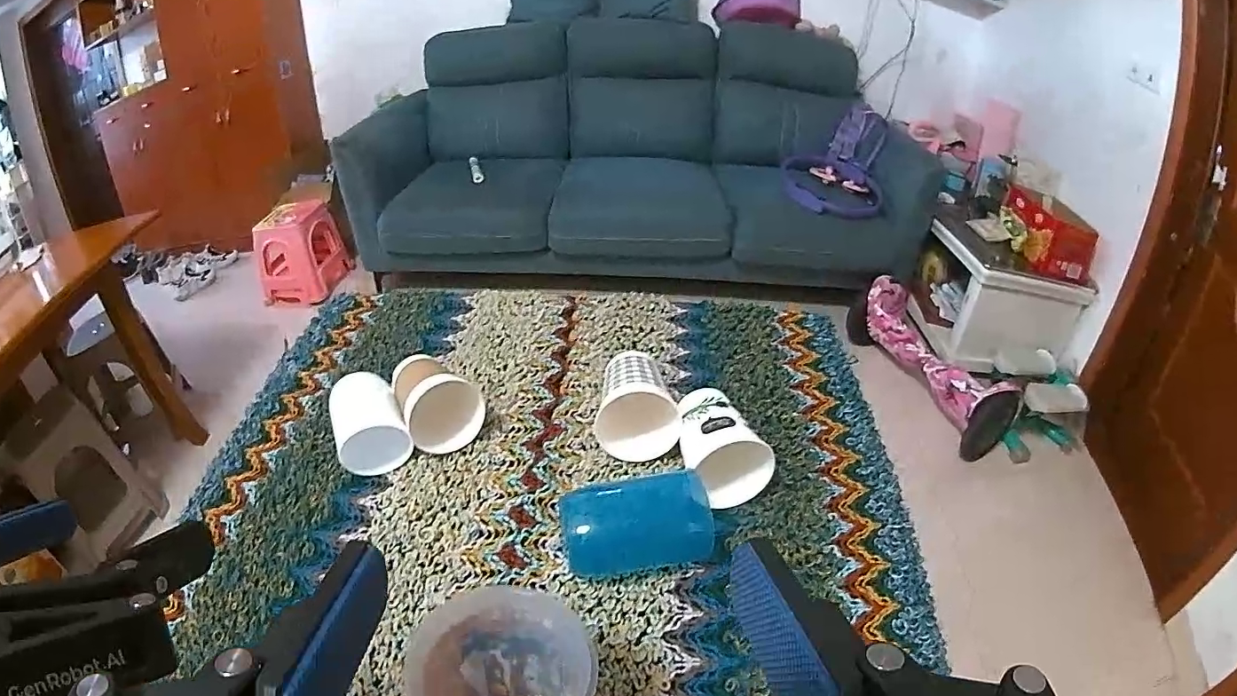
Operator: To push the blue cup at 653,520 away from the printed plastic cup at 442,408, which side of the blue cup at 653,520 does my hand go on, right or left, from the camera's view?
Options: right | left
Robot: left
Operator: In standard image coordinates, where y grows downward, which of the blue cup at 653,520 or the printed plastic cup at 442,408 has the larger y value?
Options: the blue cup | the printed plastic cup
Robot: the blue cup
